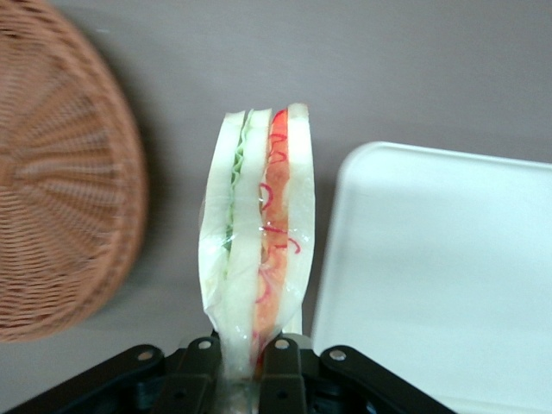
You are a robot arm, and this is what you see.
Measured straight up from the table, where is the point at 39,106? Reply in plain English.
It's 0.6 inches up.
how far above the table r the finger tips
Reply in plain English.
The drop is 6.0 inches.
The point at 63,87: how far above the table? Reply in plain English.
Its height is 0.6 inches.
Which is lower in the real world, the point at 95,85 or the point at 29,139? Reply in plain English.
The point at 29,139 is lower.
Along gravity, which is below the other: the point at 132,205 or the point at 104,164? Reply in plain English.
The point at 104,164 is lower.
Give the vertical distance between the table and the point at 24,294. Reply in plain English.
Its height is 0.9 inches.
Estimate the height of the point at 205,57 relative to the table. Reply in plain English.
Its height is 0.0 inches.
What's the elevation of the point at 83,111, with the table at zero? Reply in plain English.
Its height is 0.6 inches.
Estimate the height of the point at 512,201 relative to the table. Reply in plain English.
It's 0.0 inches up.
